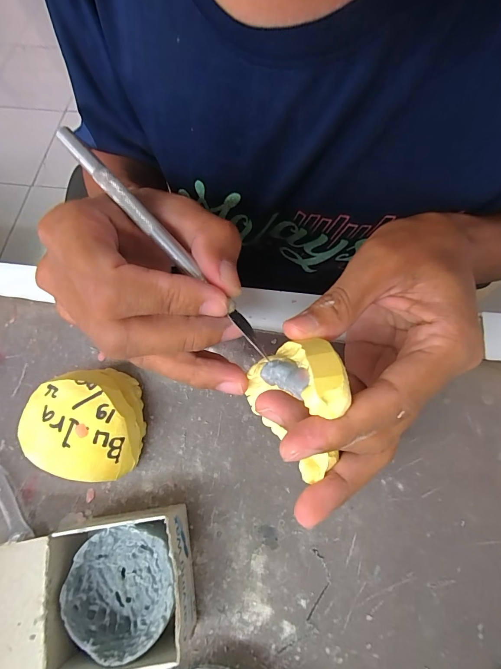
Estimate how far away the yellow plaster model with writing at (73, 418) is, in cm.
18.3
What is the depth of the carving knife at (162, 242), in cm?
14.6
